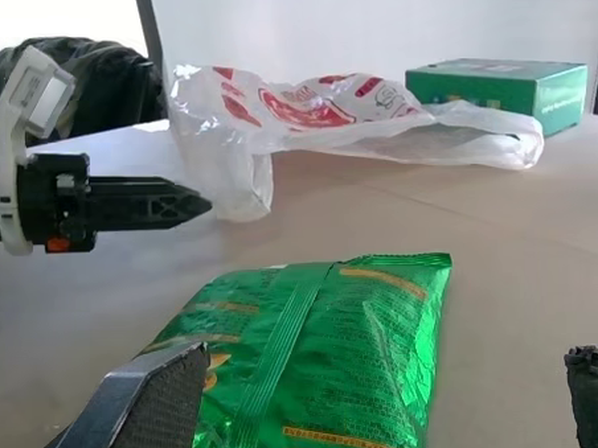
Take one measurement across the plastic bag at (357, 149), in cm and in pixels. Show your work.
Physical size ≈ 31.9 cm
Edges: (177, 141), (538, 158)
Apparent size = √((538 - 177)² + (158 - 141)²) = 361 px
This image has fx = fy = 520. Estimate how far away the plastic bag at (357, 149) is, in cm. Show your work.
Distance from the camera = focal length · physical size / apparent size = 520 · 31.9 / 361 = 46.0 cm
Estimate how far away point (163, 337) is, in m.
0.23
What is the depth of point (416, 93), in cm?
62.7
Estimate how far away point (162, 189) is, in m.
0.33
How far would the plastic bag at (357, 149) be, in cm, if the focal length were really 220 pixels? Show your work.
Distance from the camera = focal length · physical size / apparent size = 220 · 31.9 / 361 = 19.4 cm
